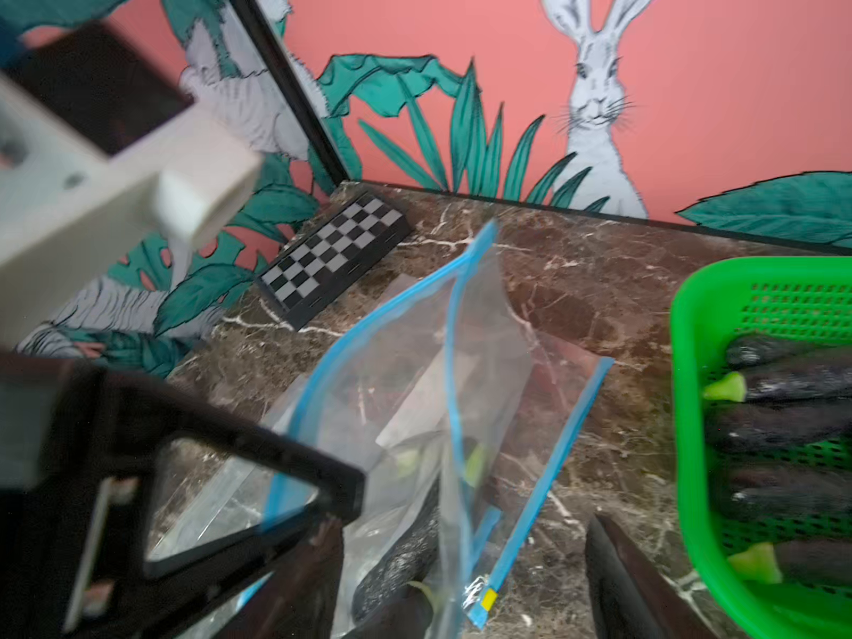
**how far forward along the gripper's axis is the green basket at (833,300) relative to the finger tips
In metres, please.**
around 0.212 metres

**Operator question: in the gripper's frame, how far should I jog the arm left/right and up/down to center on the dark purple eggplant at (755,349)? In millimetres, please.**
260 millimetres right, 70 millimetres down

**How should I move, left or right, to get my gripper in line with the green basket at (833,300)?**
right

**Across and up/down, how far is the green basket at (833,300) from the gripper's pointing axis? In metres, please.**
0.303 metres right, 0.024 metres down

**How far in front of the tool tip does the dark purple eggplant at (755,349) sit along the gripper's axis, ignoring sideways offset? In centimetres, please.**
around 21.7 centimetres

